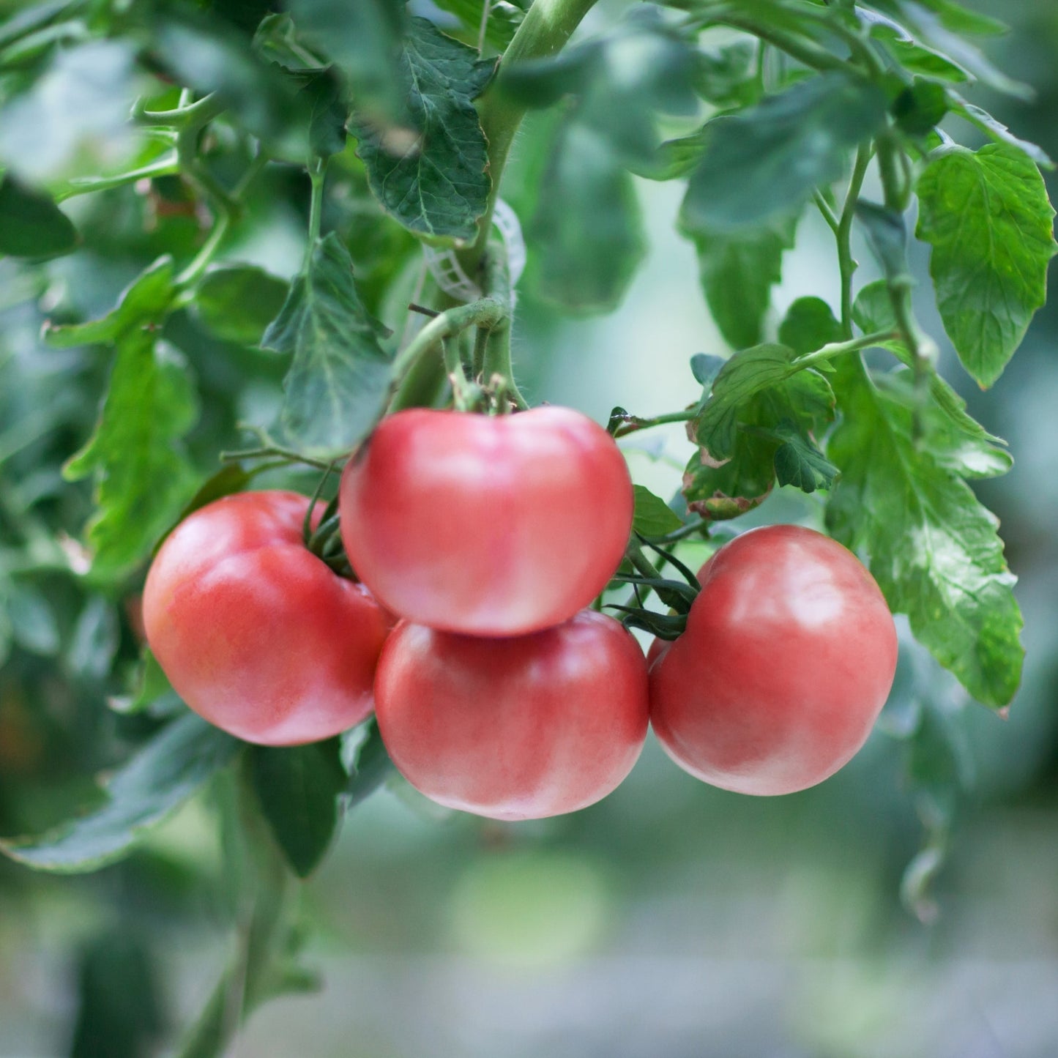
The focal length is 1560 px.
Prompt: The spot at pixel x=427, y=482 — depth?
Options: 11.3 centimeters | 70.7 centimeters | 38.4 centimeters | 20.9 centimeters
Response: 38.4 centimeters

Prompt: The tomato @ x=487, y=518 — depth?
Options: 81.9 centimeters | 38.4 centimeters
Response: 38.4 centimeters

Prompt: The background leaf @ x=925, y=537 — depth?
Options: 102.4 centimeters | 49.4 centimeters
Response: 49.4 centimeters

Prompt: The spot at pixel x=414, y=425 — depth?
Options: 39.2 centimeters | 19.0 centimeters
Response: 39.2 centimeters

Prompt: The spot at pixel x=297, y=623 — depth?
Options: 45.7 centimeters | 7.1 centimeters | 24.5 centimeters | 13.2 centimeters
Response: 45.7 centimeters

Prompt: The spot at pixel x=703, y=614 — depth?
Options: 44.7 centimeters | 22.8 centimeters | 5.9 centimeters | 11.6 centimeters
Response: 44.7 centimeters

